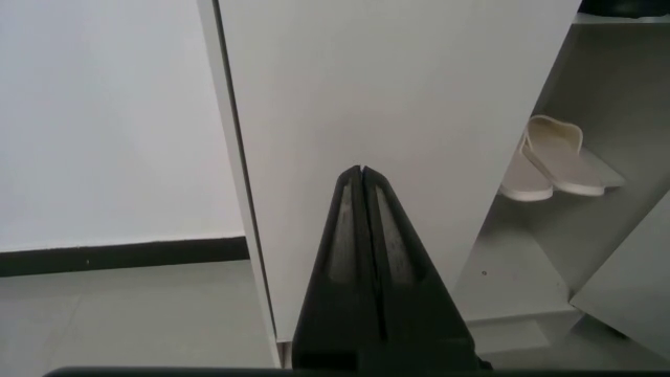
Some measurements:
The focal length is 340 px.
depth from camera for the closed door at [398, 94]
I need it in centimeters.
30.1 cm.
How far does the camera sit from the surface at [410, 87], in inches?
Approximately 11.7 in.
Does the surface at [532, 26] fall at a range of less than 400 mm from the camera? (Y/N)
Y
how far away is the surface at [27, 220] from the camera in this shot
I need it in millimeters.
The surface at [27, 220] sits about 687 mm away.
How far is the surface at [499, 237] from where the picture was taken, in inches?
Approximately 27.9 in.
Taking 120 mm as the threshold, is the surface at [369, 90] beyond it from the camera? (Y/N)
Y
